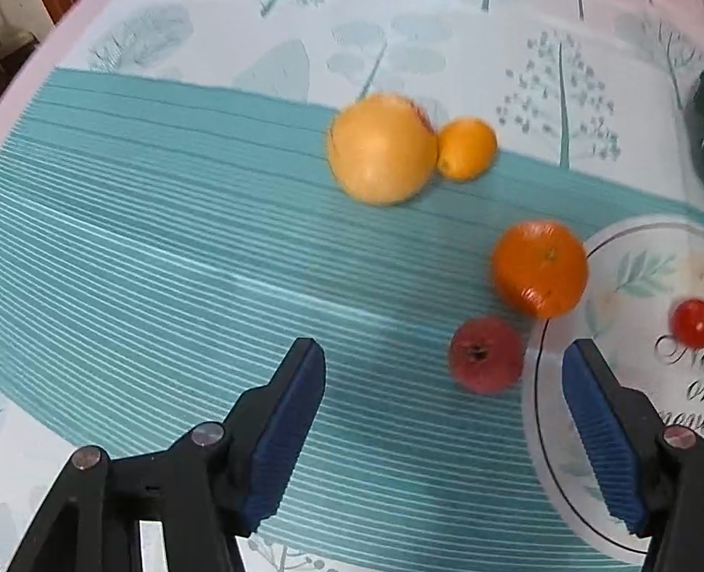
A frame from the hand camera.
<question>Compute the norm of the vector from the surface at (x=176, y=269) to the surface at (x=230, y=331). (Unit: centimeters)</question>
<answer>4.6</answer>
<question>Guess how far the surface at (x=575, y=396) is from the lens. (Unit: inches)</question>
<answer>4.0</answer>
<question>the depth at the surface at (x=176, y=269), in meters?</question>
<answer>0.223</answer>
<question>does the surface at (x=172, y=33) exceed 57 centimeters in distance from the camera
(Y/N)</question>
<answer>N</answer>
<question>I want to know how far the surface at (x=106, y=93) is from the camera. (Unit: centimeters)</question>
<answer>26.9</answer>
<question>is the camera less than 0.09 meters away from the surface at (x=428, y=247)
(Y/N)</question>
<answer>N</answer>
